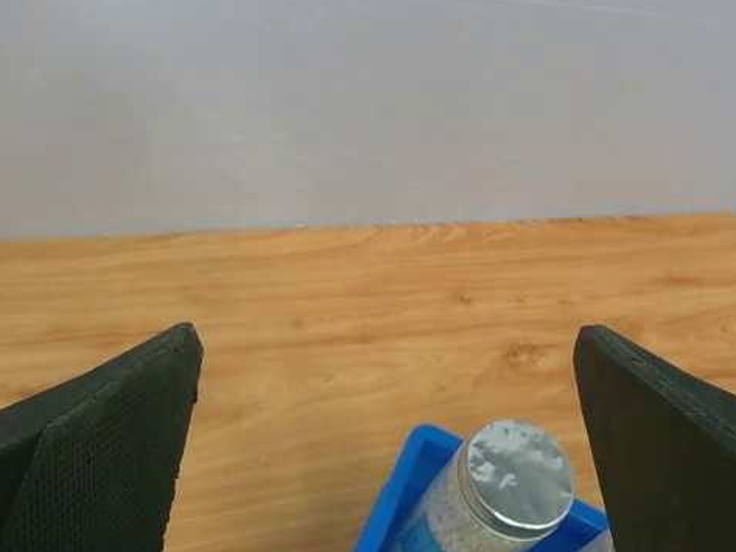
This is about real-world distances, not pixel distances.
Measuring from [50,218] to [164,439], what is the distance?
1.468 feet

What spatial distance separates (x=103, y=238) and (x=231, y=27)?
21.3cm

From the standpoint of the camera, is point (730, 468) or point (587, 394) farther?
point (587, 394)

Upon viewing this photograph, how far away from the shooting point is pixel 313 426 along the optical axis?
485 mm

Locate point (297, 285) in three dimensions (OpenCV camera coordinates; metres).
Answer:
(-0.057, 0.007, 0.559)

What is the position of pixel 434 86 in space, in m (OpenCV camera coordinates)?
(0.051, -0.144, 0.504)

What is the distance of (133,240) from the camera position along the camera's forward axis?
54.6cm

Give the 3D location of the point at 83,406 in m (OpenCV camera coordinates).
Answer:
(-0.039, 0.018, 0.094)

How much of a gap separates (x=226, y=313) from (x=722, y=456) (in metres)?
0.465

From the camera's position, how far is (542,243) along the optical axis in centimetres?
65.8

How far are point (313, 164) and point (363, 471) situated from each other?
0.238m

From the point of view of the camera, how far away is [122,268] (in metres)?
0.529

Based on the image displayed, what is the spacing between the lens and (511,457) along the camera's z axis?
328 mm

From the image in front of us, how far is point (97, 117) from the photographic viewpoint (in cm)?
45.3

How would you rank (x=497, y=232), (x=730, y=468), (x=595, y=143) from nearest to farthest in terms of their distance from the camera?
(x=730, y=468), (x=595, y=143), (x=497, y=232)

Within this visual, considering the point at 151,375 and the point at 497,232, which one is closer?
the point at 151,375

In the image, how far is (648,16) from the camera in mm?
501

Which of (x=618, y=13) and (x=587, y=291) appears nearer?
(x=618, y=13)

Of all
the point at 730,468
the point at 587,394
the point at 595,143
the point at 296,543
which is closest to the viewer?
the point at 730,468

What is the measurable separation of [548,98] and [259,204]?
0.837 ft

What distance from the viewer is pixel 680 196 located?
0.717m

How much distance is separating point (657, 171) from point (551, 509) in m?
0.459

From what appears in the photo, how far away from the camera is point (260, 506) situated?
0.443 metres
